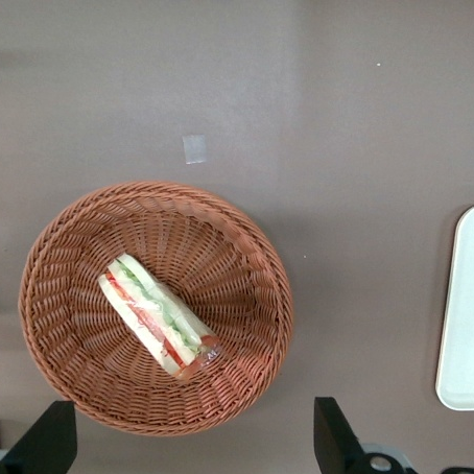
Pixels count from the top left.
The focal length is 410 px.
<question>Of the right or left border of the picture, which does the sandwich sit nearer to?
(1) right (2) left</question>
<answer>(2)</answer>
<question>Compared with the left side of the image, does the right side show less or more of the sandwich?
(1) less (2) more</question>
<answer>(1)</answer>
